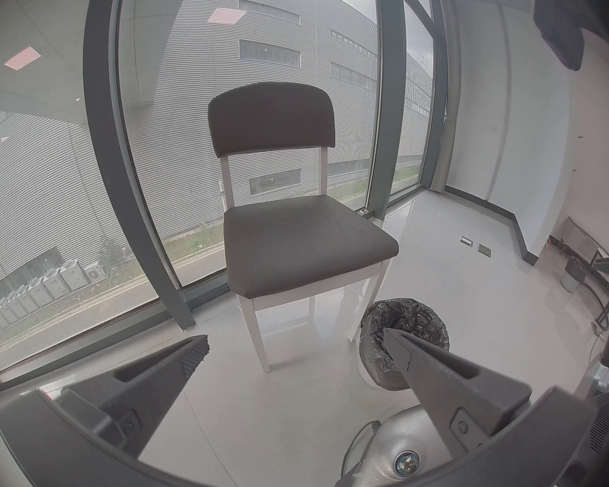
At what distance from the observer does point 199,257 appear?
28.99 inches

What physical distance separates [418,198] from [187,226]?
7.154 feet

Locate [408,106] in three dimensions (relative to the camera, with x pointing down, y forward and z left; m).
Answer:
(-1.200, 1.323, -0.937)

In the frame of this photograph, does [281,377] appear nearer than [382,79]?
Yes

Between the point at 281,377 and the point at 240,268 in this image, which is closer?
the point at 240,268

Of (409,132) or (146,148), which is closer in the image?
(146,148)

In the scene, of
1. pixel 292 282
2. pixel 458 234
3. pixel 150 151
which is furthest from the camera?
pixel 458 234

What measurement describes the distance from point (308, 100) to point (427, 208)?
66.84 inches

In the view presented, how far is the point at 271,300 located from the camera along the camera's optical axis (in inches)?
13.52

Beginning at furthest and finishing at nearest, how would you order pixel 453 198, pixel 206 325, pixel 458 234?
pixel 453 198 → pixel 458 234 → pixel 206 325

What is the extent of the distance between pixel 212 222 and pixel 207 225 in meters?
0.024

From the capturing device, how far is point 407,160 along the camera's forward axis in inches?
68.55

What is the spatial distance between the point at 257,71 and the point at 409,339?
0.845 metres

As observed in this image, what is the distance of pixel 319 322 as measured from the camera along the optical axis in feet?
2.305

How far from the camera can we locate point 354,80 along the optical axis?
83.7 cm

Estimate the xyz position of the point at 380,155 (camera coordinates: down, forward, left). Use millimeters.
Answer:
(-631, 1248, -556)

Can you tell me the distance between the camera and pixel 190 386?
45.4 centimetres

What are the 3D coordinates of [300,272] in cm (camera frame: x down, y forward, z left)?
(5.0, 32.5, 0.7)

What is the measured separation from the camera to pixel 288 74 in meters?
0.612

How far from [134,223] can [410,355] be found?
58.7 cm

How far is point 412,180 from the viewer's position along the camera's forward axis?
209.0 centimetres

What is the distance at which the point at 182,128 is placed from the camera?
18.74 inches

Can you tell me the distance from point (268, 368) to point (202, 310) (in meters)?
0.373
